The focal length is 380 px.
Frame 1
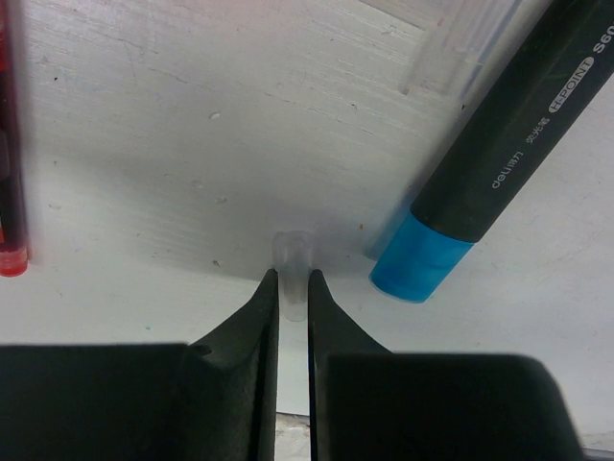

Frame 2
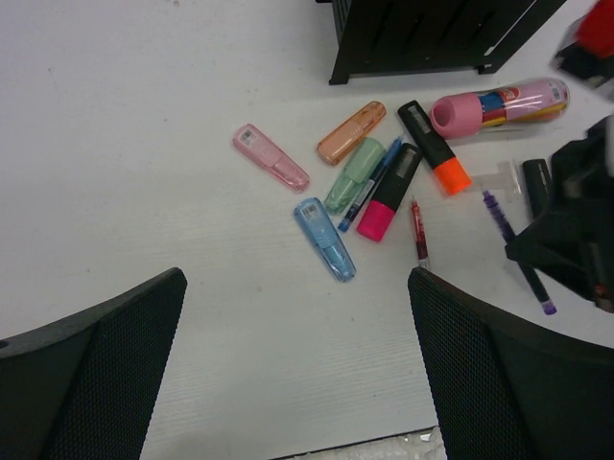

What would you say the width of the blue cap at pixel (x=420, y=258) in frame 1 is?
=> 2.3cm
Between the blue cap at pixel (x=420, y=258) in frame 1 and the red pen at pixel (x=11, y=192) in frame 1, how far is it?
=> 13.2cm
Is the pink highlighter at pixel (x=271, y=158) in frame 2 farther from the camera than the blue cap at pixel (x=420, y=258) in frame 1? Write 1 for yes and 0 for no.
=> 1
